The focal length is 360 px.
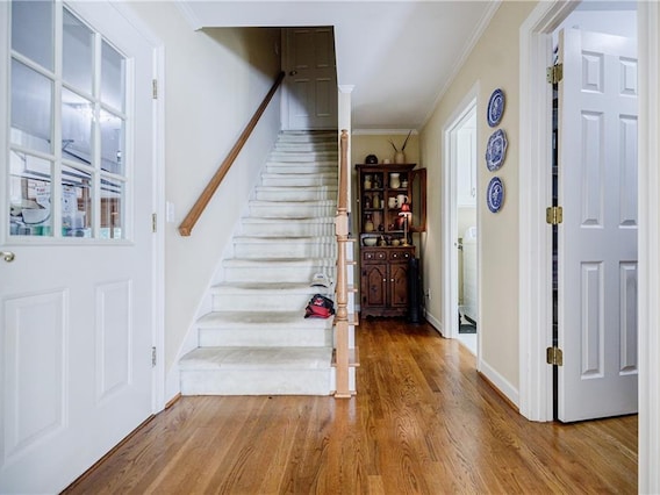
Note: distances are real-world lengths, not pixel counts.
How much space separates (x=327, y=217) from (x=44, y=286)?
2349mm

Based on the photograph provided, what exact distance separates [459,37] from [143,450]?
9.88 feet

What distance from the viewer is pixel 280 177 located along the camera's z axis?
4.03 meters

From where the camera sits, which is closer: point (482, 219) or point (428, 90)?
point (482, 219)

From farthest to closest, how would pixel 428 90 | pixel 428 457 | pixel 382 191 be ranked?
pixel 382 191 → pixel 428 90 → pixel 428 457

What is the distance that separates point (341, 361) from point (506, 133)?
5.32 ft

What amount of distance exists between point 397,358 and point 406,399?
0.77 meters

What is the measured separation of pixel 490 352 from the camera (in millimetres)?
2277

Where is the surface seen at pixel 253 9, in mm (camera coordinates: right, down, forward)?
(-460, -1446, 2204)

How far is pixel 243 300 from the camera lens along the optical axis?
2.66 m

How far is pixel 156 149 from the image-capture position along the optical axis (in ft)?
6.24

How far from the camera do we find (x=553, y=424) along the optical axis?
1.74 metres

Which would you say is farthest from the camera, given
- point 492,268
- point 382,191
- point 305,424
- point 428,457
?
point 382,191

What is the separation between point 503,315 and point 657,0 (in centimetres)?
156

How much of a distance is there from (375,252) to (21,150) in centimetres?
340

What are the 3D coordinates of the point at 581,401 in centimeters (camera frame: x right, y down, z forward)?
(127, 77, 177)

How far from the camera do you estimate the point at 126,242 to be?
1678 mm

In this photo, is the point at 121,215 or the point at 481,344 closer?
the point at 121,215

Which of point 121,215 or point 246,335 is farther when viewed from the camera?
point 246,335

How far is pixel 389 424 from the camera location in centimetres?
175

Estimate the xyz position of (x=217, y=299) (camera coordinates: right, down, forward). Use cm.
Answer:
(-82, 38, 267)

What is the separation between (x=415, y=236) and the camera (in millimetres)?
4688

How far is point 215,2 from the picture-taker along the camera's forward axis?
213cm
